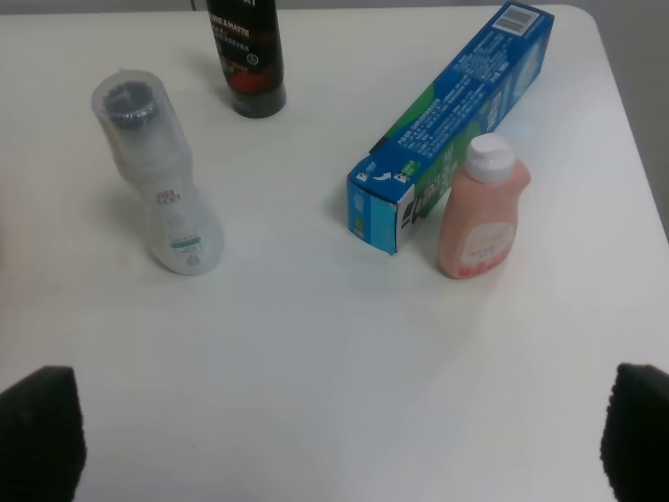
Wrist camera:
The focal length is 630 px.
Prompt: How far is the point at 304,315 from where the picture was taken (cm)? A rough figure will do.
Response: Depth: 43 cm.

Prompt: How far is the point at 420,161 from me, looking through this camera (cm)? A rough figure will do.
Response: It's about 43 cm away.

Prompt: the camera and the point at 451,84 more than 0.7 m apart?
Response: no

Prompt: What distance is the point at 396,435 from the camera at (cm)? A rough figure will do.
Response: 38 cm or so.

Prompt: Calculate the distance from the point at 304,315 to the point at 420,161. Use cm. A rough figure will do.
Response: About 13 cm, straight-line.

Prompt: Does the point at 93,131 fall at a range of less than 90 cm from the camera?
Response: yes

